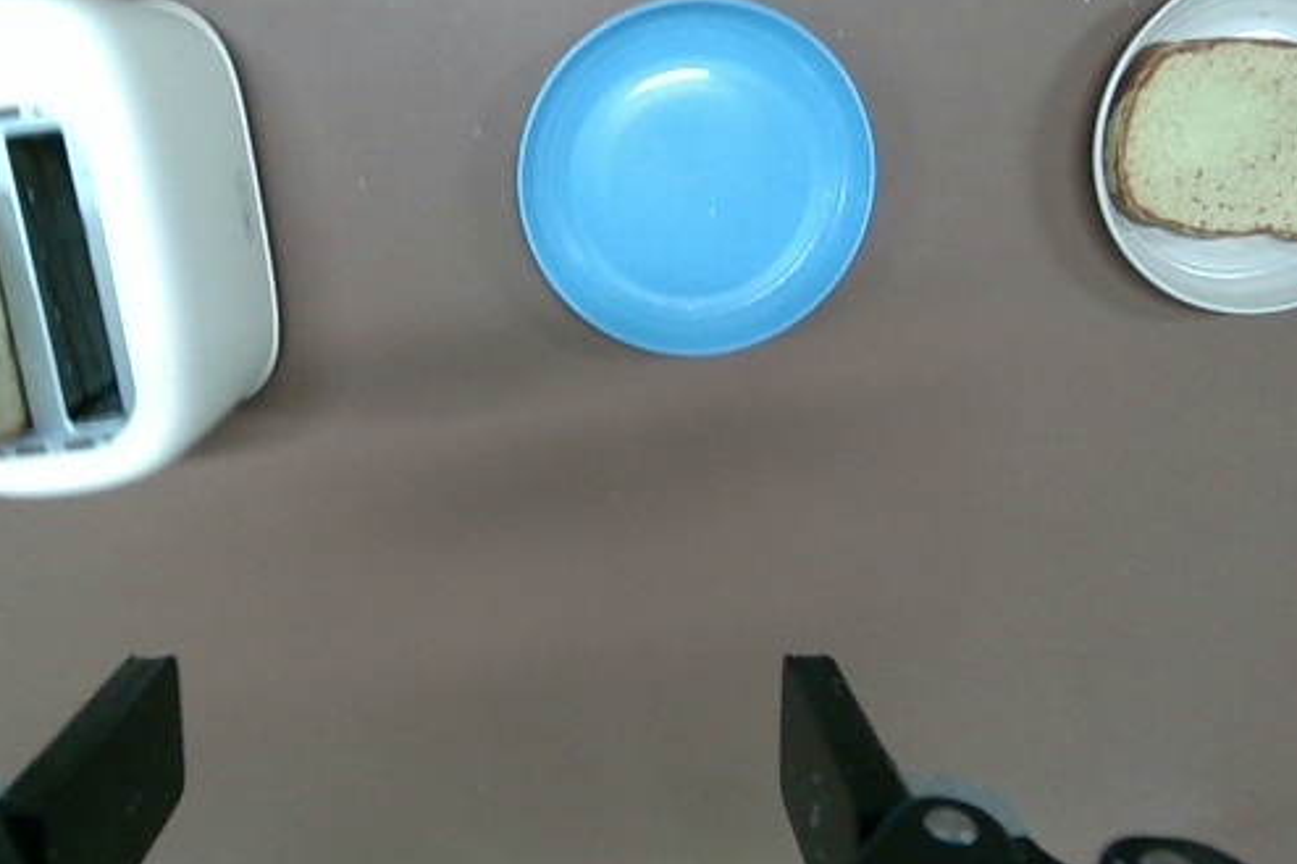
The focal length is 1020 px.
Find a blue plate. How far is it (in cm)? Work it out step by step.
Pixel: (697, 177)
Endpoints: (518, 175), (875, 175)
Apparent span = 875 − 518 = 357 px
True span ≈ 19.9 cm
Depth = focal length × true span / apparent span = 1020 × 19.9 / 357 = 56.9 cm
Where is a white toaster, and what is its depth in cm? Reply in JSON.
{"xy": [187, 216], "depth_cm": 46.8}
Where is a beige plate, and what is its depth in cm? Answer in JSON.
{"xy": [1277, 284], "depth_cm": 58.6}
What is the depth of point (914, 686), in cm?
65.2
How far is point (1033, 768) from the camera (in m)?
0.66
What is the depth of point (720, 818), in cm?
67.1
